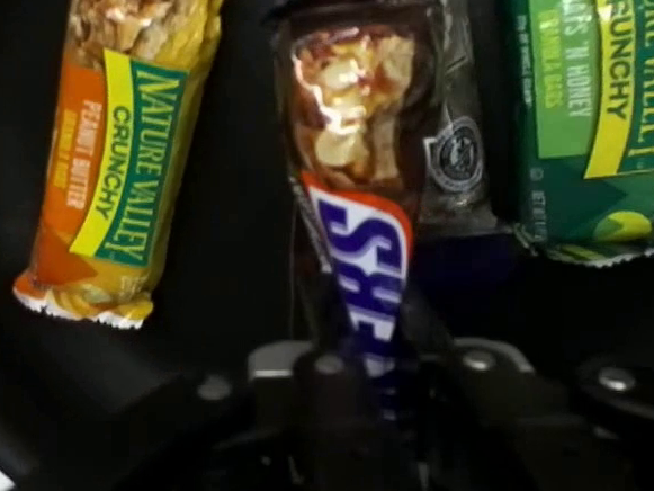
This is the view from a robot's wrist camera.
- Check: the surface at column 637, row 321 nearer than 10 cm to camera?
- No
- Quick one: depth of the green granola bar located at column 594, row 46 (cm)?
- 21.7 cm.
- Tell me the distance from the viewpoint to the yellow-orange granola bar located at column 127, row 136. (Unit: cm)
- Approximately 23.2 cm.
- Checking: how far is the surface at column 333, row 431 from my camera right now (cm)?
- The camera is 10.5 cm from the surface at column 333, row 431.
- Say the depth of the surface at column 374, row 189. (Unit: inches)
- The depth is 5.8 in.
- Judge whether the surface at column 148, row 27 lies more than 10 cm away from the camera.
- Yes
